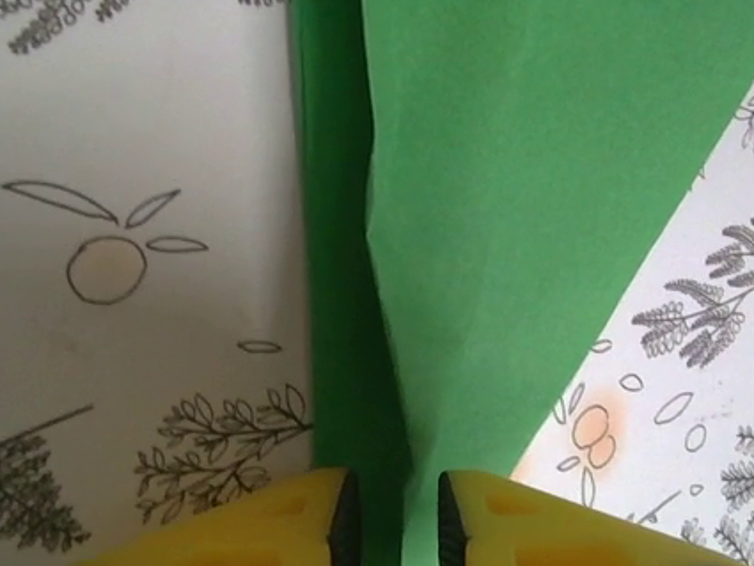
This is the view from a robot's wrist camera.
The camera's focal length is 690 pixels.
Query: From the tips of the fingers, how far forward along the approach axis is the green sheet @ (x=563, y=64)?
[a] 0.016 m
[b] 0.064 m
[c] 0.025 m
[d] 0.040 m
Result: d
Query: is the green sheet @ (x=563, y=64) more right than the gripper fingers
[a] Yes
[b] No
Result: a
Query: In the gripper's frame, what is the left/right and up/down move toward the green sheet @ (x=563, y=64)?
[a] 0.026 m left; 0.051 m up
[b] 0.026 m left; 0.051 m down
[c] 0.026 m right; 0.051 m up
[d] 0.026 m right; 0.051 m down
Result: c
